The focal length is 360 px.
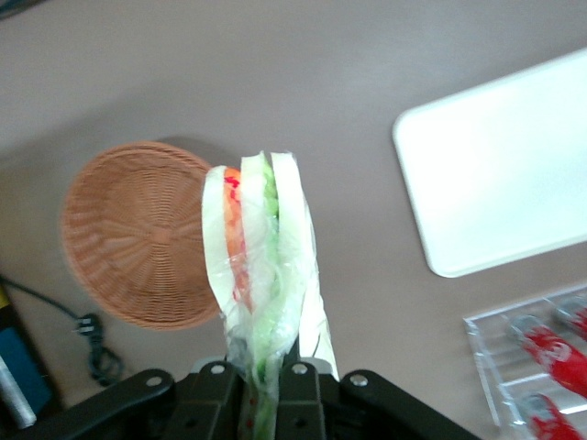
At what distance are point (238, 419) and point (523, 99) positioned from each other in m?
0.563

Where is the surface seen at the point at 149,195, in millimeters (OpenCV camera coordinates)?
(-232, -46, 559)

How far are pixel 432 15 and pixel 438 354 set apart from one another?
0.523 meters

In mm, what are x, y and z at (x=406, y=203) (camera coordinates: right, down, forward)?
(170, -32, 546)

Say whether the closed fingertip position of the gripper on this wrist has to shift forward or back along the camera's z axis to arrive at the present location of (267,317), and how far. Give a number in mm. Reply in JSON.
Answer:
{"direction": "back", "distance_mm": 35}

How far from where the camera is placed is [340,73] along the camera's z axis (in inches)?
20.05

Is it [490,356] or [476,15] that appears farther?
[490,356]

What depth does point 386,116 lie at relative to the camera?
1.700 feet

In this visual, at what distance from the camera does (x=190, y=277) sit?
58.7 cm

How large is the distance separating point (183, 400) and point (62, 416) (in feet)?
0.103

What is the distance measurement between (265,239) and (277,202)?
0.025 meters

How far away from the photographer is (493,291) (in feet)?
1.863

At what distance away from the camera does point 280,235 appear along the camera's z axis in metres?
0.150

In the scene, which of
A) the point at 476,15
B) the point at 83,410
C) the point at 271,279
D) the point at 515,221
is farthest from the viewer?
the point at 515,221

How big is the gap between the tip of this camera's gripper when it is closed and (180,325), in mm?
448

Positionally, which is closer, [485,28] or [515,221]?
[485,28]

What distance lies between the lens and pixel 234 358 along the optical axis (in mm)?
124

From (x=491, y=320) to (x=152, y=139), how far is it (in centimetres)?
61.5

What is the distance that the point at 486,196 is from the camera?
53.1 centimetres

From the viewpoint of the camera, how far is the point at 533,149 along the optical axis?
0.511 metres

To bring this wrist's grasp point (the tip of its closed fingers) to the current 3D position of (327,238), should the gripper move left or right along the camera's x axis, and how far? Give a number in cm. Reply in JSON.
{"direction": "right", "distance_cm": 6.3}

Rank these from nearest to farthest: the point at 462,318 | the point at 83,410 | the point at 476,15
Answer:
the point at 83,410 → the point at 476,15 → the point at 462,318

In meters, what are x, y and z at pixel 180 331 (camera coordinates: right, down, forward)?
(-0.205, 0.188, 0.626)

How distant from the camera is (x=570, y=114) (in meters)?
0.498

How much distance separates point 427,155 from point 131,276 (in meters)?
0.512

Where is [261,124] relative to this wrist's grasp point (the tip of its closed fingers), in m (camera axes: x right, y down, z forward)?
(-0.039, -0.204, 0.371)

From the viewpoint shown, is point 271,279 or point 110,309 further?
point 110,309
